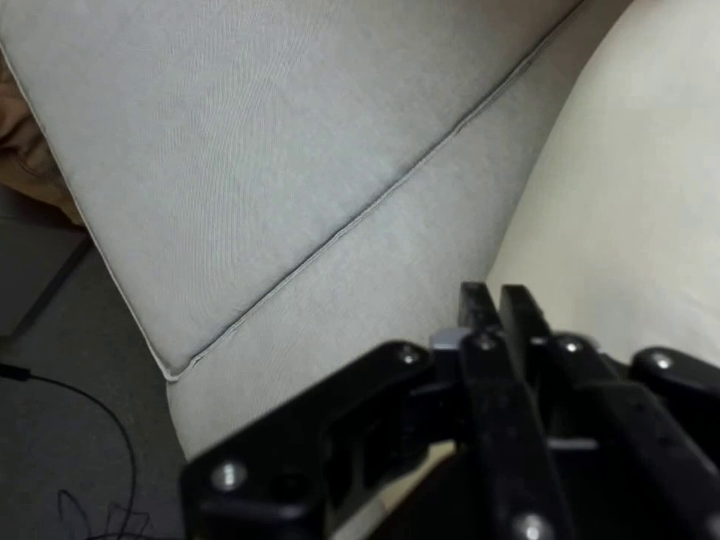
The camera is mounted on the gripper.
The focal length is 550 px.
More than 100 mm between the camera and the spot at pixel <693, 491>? nope
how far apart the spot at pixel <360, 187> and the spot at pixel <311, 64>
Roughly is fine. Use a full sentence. The direct distance between the spot at pixel <360, 187> and the spot at pixel <311, 64> works out to 141 mm.
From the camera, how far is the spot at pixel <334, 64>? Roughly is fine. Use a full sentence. Along the camera's viewing axis, the spot at pixel <334, 64> is 540 mm out.
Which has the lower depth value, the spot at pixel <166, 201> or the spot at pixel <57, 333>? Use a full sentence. Comparing the spot at pixel <166, 201> and the spot at pixel <57, 333>, the smaller distance from the camera belongs to the spot at pixel <166, 201>.
